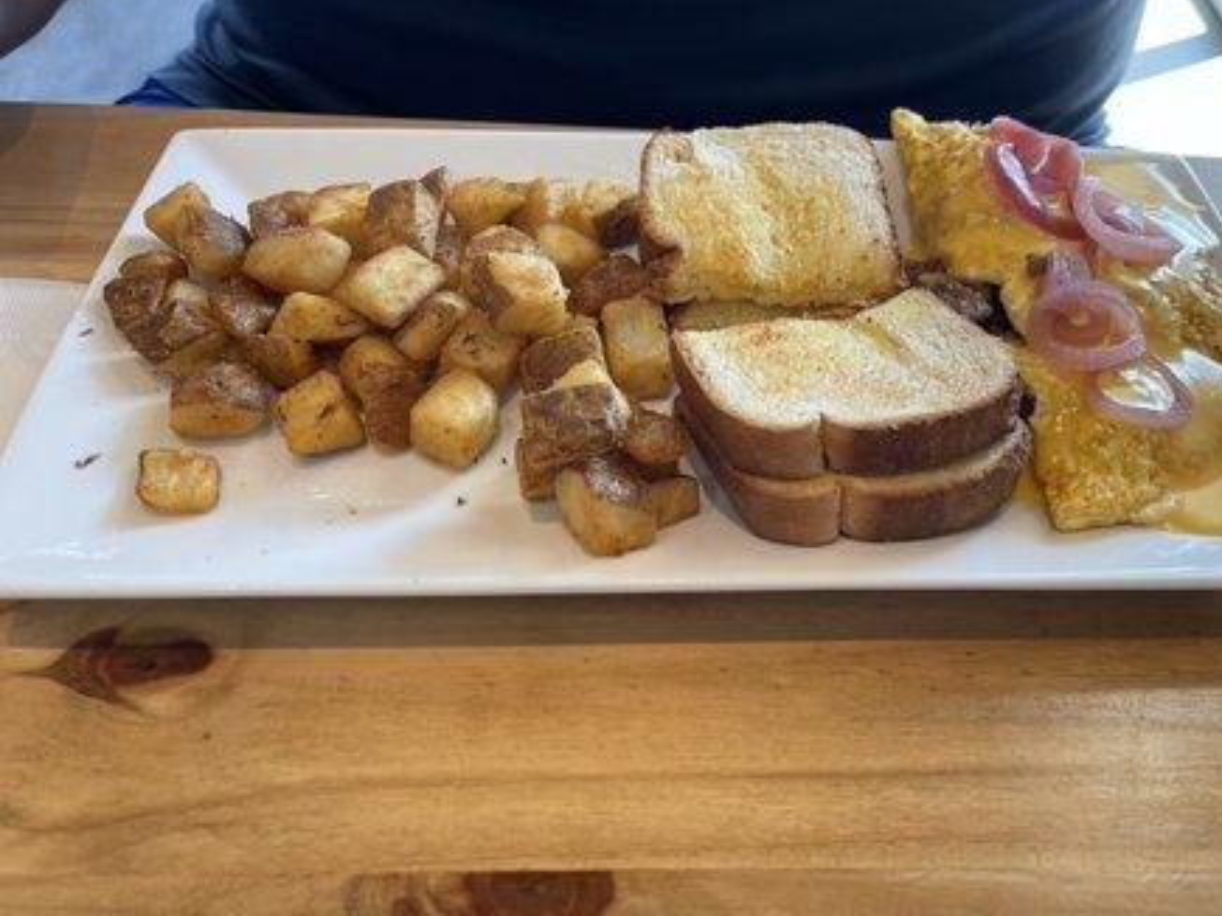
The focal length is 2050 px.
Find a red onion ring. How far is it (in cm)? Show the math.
Position in the image: (1144, 411)
Endpoints: (1088, 400), (1192, 400)
Apparent span = 1192 − 1088 = 104 px
True span ≈ 3.2 cm
Distance from the camera = focal length × true span / apparent span = 2050 × 3.2 / 104 = 63.1 cm
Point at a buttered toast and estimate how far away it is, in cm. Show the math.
Position in the image: (768, 217)
Endpoints: (641, 203), (891, 229)
Apparent span = √((891 − 641)² + (229 − 203)²) = 251 px
True span ≈ 8.6 cm
Distance from the camera = focal length × true span / apparent span = 2050 × 8.6 / 251 = 70.2 cm
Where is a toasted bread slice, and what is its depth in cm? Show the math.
Position in the image: (849, 389)
Endpoints: (681, 391), (1021, 386)
Apparent span = √((1021 − 681)² + (391 − 386)²) = 340 px
True span ≈ 10.4 cm
Distance from the camera = focal length × true span / apparent span = 2050 × 10.4 / 340 = 62.7 cm
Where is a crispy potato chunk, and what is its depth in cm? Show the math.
Position in the image: (391, 285)
Endpoints: (344, 302), (439, 268)
Apparent span = √((439 − 344)² + (302 − 268)²) = 101 px
True span ≈ 3.2 cm
Distance from the camera = focal length × true span / apparent span = 2050 × 3.2 / 101 = 65.0 cm
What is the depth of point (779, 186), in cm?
71.7
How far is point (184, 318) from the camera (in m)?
0.639
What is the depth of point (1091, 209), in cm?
69.4
